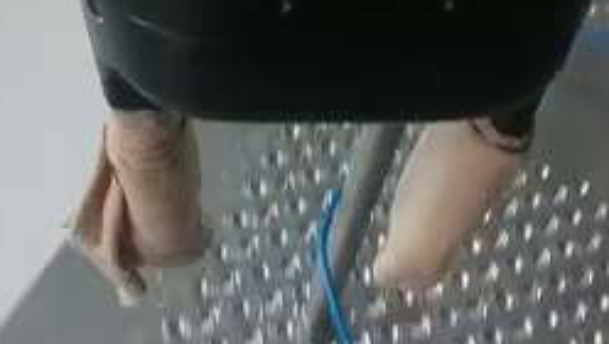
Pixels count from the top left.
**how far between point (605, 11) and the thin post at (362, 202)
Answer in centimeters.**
Roughly 30.6 cm.

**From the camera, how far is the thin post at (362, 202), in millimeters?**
Roughly 240 mm.

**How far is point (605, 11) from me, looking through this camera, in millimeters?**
Roughly 474 mm.

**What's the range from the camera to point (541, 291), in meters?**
Roughly 0.342 m.

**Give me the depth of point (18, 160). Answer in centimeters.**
Roughly 33.9 cm.

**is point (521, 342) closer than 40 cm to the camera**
Yes.

